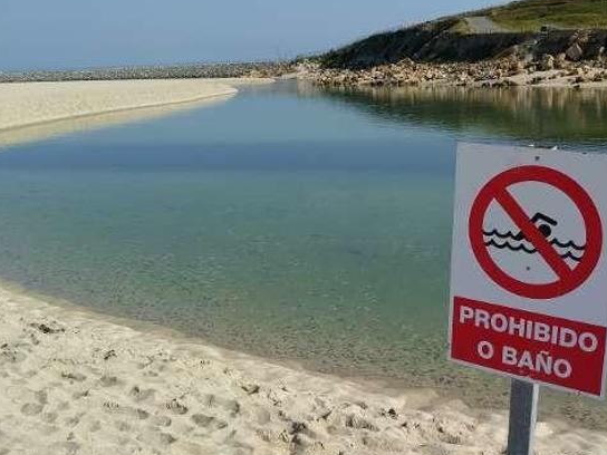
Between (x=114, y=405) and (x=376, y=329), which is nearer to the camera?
(x=114, y=405)

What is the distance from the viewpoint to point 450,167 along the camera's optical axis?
71.1 ft

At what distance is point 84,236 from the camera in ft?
49.5

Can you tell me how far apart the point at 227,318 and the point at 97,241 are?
5.66m

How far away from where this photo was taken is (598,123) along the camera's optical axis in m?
31.0

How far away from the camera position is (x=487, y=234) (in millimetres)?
2554

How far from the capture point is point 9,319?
8990 millimetres

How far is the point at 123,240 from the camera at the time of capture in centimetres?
1459

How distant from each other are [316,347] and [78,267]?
5581mm

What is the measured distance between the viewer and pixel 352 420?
242 inches

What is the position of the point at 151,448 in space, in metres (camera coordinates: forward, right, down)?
(5.53, -1.10, 1.60)

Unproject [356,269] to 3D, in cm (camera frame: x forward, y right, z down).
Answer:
(1165, 82, 64)

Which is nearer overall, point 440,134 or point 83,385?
point 83,385

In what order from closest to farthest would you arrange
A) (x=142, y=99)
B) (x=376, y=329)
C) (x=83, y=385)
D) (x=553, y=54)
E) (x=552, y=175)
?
(x=552, y=175) → (x=83, y=385) → (x=376, y=329) → (x=142, y=99) → (x=553, y=54)

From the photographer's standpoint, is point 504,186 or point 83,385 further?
point 83,385

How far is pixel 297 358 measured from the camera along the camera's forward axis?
844cm

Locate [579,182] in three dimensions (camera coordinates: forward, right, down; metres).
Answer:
(2.32, 0.86, -0.14)

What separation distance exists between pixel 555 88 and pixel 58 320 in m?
48.3

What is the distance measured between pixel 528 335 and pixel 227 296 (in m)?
8.44

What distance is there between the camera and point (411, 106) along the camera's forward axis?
150ft

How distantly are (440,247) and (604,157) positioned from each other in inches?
416

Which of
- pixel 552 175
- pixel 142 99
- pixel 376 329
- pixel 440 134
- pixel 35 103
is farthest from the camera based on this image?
pixel 142 99

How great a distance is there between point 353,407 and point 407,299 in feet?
12.3
